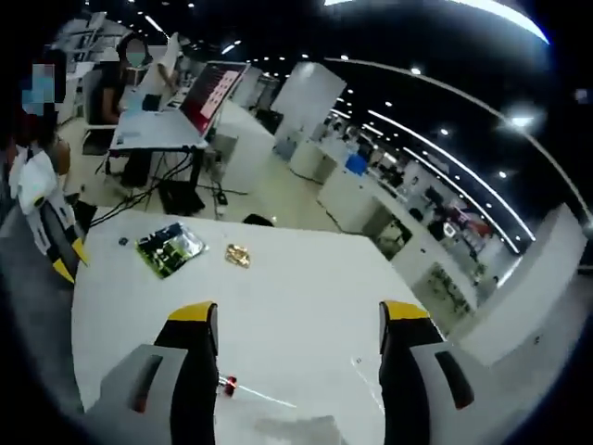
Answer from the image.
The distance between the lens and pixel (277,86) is four hundred fifty-two centimetres.
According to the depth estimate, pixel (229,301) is thirty-six centimetres from the camera.
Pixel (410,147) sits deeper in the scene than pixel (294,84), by eighty centimetres.
